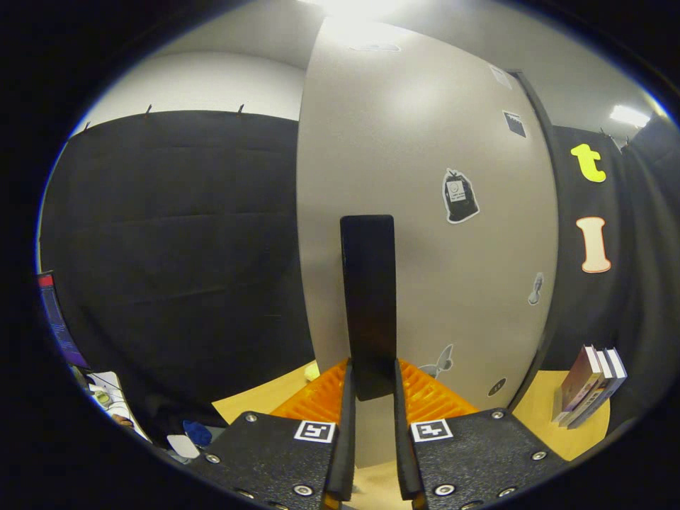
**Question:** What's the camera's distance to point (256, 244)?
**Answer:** about 99.6 centimeters

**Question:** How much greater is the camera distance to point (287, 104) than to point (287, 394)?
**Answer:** about 54.2 centimeters

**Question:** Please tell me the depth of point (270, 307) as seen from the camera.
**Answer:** about 102.5 centimeters

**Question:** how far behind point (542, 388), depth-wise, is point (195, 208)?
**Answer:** about 44.8 centimeters

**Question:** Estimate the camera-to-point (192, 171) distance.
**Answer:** about 78.4 centimeters

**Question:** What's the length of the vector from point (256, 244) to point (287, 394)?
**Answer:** about 70.5 centimeters

